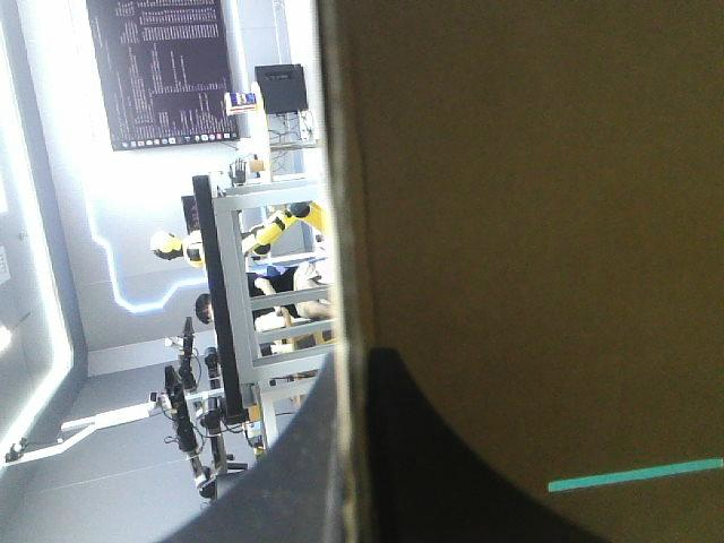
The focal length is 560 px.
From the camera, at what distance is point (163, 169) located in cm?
471.1

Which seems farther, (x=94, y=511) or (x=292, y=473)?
(x=94, y=511)

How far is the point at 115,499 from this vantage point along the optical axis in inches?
140.46

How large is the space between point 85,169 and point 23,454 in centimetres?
305.8

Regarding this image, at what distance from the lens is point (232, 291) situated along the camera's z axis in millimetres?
1774

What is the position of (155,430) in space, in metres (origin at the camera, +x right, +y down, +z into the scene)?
(-1.496, 1.387, 4.186)

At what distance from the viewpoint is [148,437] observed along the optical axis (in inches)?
162.18

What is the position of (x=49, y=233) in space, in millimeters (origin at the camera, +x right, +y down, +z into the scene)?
(-2431, -81, 4461)

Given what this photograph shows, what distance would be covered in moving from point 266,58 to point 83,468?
338.2cm

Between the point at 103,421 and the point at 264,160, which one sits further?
the point at 264,160

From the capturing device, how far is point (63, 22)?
4.377 meters

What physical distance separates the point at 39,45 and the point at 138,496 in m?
3.409

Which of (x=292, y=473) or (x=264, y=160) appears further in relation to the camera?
(x=264, y=160)

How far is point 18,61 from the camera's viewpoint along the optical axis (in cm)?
424.9

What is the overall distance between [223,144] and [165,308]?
1.521 metres

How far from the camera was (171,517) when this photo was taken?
3.456 meters

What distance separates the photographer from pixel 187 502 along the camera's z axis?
3563 mm

